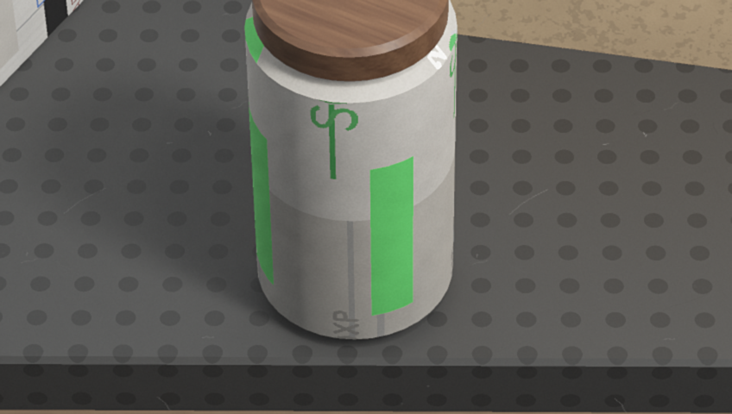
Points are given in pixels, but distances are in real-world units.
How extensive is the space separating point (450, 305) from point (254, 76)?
13.4cm

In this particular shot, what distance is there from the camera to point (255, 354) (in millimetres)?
1113

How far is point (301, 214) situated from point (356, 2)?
0.084 metres

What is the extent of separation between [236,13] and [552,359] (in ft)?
0.685

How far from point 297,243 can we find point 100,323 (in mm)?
87

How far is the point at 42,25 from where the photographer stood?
1.211 meters

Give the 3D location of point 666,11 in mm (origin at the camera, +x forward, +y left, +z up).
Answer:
(1189, -113, 73)

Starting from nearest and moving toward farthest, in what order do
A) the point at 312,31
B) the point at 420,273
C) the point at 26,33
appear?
the point at 312,31
the point at 420,273
the point at 26,33

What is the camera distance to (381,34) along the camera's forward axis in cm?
101.3

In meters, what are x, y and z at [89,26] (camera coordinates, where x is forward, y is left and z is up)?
(1.224, 0.107, 0.070)

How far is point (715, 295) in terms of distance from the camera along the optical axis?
1129mm

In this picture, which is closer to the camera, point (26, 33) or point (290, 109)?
point (290, 109)

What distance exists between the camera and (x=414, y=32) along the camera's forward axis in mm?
1014

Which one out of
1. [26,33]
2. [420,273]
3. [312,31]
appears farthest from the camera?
[26,33]

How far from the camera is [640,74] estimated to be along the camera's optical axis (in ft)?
3.948

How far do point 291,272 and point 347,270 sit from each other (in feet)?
0.076

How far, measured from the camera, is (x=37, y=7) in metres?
1.202

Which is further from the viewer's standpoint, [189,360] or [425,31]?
[189,360]

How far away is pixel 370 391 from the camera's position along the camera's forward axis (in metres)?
1.122

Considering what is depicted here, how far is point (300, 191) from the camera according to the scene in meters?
1.059

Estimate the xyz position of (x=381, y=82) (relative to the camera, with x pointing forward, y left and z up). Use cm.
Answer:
(102.2, -0.5, 4.0)

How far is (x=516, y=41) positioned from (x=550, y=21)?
18 mm
